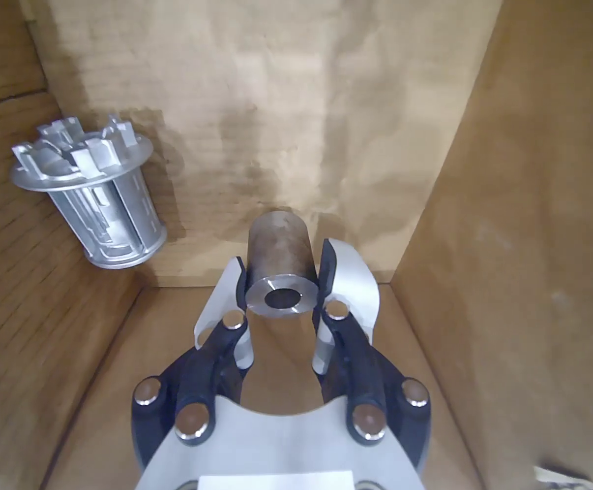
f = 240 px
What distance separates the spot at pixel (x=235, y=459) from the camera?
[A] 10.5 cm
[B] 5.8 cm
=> [B]
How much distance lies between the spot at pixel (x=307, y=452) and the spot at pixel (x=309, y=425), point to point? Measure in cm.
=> 0.6 cm
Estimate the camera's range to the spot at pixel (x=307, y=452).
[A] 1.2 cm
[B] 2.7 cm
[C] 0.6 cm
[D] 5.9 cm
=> [D]
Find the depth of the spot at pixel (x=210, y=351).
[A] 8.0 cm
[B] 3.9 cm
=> [A]
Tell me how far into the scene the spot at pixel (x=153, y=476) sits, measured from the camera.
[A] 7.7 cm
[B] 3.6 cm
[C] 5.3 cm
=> [C]
